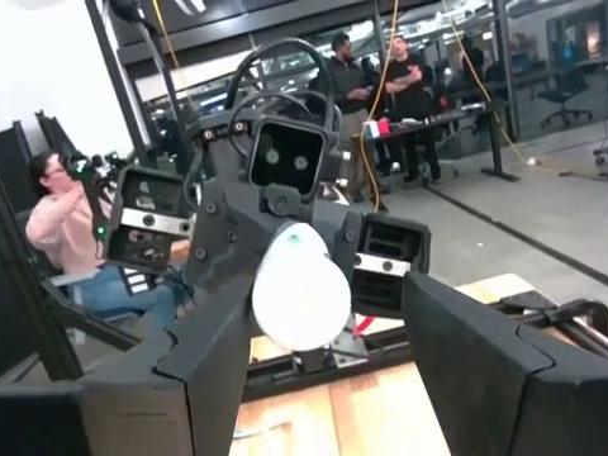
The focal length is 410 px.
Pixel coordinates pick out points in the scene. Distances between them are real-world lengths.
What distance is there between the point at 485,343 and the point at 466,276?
270.9 centimetres

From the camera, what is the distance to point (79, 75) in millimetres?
3695

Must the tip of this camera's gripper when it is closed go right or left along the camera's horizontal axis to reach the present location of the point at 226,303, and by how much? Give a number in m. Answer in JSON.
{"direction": "left", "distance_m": 0.025}

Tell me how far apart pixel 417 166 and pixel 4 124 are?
410.2 centimetres

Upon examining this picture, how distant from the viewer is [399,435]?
0.500 meters

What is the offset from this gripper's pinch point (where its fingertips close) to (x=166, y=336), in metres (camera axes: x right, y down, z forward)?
(-0.033, 0.002, -0.037)

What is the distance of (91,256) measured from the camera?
74.42 inches

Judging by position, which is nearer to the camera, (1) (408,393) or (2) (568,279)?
(1) (408,393)

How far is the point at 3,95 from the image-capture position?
3.411 meters

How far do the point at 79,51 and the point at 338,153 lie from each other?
4.306m

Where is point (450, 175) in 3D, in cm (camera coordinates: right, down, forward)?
(171.3, -61.8, 484.1)

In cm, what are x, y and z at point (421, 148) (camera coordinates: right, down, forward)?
(135.6, -91.9, 478.2)

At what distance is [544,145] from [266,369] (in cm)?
513.3

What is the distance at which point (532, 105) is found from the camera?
476.2 cm

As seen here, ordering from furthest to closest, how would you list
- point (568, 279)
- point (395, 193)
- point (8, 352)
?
point (395, 193) → point (8, 352) → point (568, 279)

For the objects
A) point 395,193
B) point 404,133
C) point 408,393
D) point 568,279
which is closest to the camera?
point 408,393

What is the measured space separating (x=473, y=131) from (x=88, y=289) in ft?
14.539

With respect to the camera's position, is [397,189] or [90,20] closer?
[90,20]

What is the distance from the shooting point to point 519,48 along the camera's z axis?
458.8 cm

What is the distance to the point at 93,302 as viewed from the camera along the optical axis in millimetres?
2006

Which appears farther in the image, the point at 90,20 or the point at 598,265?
the point at 598,265

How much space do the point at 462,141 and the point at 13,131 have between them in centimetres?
460.3

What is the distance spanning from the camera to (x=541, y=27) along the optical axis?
4.527m

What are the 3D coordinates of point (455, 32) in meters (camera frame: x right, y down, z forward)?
(1.679, -2.171, 4.542)

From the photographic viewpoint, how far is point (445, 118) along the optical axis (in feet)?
13.276

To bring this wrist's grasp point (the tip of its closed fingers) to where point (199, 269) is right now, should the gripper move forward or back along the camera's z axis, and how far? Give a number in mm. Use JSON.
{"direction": "forward", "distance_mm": 115}

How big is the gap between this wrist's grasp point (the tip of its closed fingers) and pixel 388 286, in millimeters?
159
